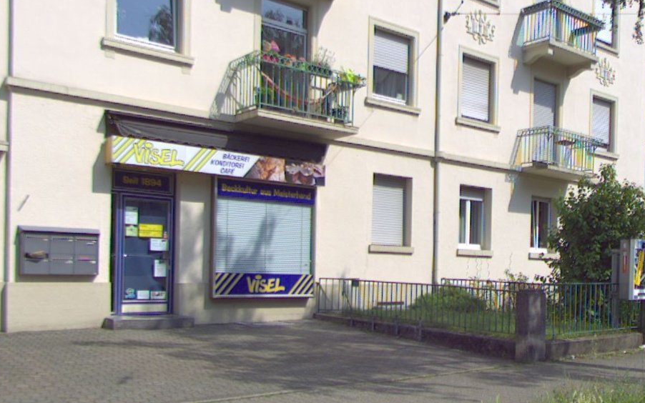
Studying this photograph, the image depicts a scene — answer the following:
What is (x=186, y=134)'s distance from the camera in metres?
13.6

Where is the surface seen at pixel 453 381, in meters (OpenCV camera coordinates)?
(1.64, 2.17, 8.69)

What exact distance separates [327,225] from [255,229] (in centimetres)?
180

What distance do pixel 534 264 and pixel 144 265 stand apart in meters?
10.8

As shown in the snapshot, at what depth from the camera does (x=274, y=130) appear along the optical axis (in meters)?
14.9

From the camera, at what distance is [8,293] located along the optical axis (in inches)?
475

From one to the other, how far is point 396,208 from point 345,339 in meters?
5.34

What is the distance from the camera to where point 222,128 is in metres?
14.0

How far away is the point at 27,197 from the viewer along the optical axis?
1225 centimetres

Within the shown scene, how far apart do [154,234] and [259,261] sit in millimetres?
2035

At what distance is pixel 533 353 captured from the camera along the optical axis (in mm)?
10207

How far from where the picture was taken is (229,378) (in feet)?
28.1

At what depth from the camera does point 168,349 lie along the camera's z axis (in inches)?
420

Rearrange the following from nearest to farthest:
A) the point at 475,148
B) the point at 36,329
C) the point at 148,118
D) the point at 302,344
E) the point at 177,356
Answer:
the point at 177,356 → the point at 302,344 → the point at 36,329 → the point at 148,118 → the point at 475,148

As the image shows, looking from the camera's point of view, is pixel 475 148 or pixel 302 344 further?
pixel 475 148

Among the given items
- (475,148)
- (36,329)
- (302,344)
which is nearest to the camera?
(302,344)

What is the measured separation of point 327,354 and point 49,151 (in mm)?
5726

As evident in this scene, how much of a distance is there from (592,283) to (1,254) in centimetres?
1052

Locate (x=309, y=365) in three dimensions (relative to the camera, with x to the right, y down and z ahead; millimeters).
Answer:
(-171, 2132, 9586)

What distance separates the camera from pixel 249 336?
486 inches

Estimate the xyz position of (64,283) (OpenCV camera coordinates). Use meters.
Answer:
(-4.23, 1.34, 12.49)

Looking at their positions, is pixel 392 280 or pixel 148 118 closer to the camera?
pixel 148 118

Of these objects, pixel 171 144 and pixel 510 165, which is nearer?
pixel 171 144
